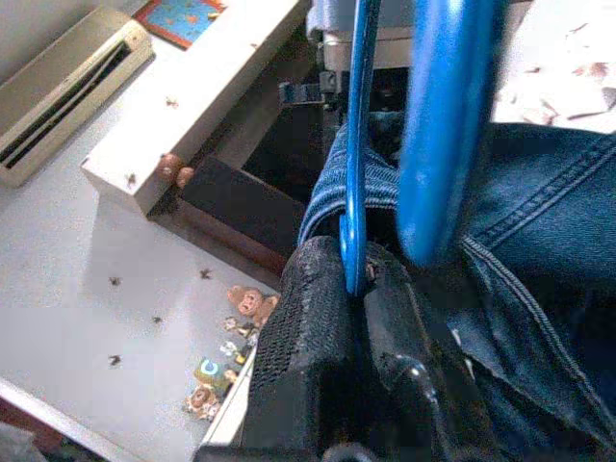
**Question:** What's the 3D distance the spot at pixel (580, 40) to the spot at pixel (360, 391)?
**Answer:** around 21.2 inches

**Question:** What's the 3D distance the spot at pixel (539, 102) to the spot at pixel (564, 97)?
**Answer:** around 1.9 inches

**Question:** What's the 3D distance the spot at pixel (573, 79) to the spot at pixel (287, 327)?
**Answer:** around 18.5 inches

